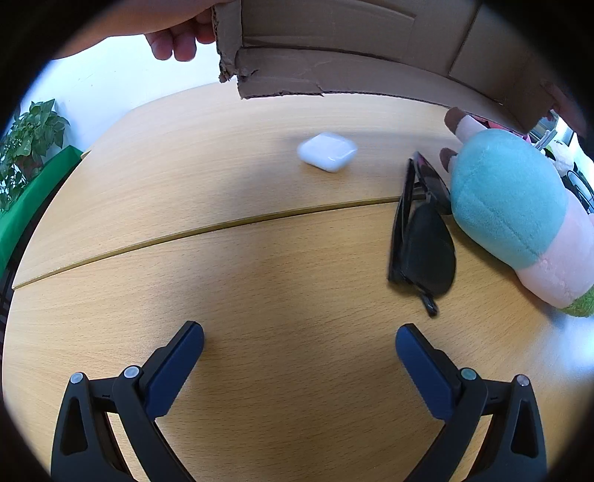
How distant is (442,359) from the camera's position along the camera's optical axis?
0.068 metres

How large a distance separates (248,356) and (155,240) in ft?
0.366

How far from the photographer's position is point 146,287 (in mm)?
124

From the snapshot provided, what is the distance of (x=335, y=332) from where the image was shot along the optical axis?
11.2 centimetres

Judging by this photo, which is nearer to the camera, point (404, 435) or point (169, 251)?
point (404, 435)

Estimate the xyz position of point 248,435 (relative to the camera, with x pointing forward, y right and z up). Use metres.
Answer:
(0.080, -0.024, -0.084)

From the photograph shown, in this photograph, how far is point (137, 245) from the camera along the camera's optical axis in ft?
0.474

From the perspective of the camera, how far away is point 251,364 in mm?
102

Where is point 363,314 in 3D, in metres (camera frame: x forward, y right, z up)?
(0.117, 0.035, -0.032)

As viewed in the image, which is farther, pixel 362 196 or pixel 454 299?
pixel 362 196

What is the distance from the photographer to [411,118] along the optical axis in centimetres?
30.2

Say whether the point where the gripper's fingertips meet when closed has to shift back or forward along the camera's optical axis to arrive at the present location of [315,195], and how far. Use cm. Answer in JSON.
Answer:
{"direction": "forward", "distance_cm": 3.6}

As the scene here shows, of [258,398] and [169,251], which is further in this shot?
[169,251]

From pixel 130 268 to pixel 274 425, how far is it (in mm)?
139

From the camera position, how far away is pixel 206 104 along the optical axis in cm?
36.6

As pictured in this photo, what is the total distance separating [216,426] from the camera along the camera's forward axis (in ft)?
0.267

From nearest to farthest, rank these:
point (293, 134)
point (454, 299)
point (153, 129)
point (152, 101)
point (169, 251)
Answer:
point (454, 299) → point (169, 251) → point (293, 134) → point (153, 129) → point (152, 101)

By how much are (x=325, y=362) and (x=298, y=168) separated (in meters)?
0.155

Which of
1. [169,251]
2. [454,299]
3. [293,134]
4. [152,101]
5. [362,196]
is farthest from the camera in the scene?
[152,101]

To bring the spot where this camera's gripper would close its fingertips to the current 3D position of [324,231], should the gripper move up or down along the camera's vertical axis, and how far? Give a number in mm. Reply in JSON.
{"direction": "up", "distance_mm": 52}

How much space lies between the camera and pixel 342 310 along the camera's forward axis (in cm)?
11.9

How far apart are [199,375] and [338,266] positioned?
0.327 feet

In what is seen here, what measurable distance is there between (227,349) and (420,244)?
123 mm

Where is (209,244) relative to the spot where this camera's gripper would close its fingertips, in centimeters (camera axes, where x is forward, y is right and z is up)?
(1.4, -5.9, 4.2)

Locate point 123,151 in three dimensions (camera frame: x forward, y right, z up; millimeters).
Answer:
(260, -287, 171)

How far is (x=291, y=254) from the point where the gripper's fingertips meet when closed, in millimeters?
37

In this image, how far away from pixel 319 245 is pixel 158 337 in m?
0.114
